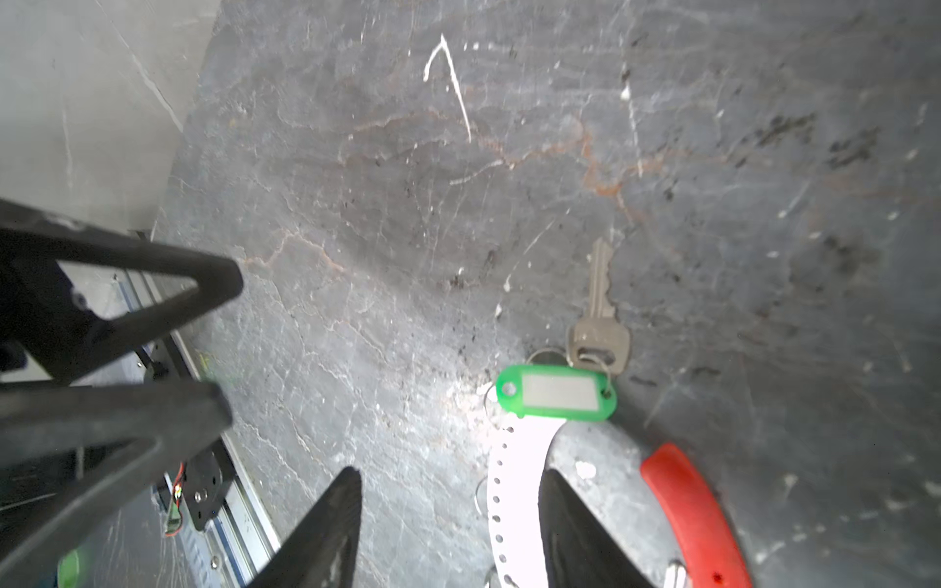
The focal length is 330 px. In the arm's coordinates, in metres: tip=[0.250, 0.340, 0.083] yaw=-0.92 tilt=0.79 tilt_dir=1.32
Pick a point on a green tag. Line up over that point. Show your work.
Green tag: at (544, 390)
Going straight down, the gripper lands at: (524, 426)
Error right in the picture: about 0.013 m
Error up in the picture: about 0.018 m
Picture right, in the arm's axes = (cos(yaw), sin(yaw)) = (cos(-0.92), sin(-0.92)) = (0.606, -0.796)
Picture up, in the arm's axes = (-sin(yaw), cos(yaw)) = (0.796, 0.606)
Move = error right * picture right + error up * picture up = 0.013 * (0.606, -0.796) + 0.018 * (0.796, 0.606) = (0.022, 0.001) m
Goal = tip + move = (0.250, 0.340) + (0.022, 0.001) = (0.272, 0.341) m
Length of the move = sqrt(0.022^2 + 0.001^2) = 0.022 m
Lined up already (within 0.02 m)? 0.022 >= 0.02, so no
